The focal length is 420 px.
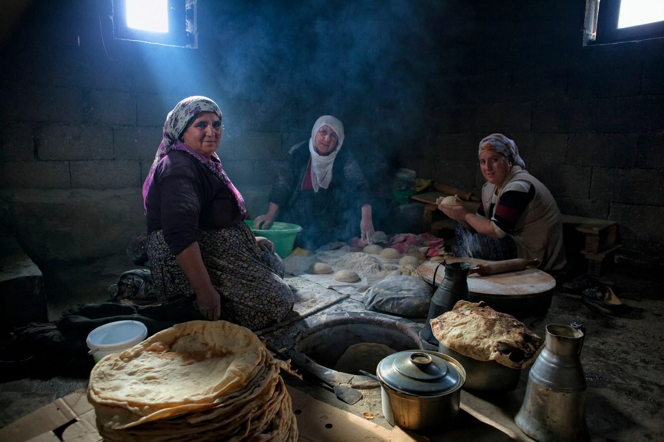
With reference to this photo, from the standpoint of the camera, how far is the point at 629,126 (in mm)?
4379

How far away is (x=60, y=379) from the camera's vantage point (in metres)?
2.32

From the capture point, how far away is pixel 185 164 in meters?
2.48

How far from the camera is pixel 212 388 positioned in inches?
50.0

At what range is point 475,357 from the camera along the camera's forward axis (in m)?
2.04

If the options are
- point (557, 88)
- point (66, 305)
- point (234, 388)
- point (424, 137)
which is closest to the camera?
point (234, 388)

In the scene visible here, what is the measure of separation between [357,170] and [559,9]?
2.87 metres

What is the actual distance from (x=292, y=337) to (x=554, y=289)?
2493mm

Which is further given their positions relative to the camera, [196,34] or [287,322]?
[196,34]

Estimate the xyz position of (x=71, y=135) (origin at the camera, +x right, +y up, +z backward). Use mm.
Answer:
(-2705, 894, -4402)

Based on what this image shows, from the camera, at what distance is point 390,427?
1920 millimetres

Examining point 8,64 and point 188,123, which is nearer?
point 188,123

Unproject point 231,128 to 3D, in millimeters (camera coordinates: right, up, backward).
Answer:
(-1282, 1191, -5422)

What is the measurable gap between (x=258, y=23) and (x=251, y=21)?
0.10 metres

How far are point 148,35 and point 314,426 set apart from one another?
4670 mm

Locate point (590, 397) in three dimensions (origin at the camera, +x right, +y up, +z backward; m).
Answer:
(1.33, -0.91, -2.18)

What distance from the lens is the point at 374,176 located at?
20.6 ft

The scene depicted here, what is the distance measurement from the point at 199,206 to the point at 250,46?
3.68 metres

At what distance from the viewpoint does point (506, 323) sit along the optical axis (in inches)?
82.1

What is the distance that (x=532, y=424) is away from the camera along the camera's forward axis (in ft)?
6.12

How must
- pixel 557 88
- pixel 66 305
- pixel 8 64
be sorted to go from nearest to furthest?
pixel 66 305, pixel 8 64, pixel 557 88

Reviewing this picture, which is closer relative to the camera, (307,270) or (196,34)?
(307,270)

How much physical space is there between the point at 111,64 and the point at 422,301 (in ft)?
13.2
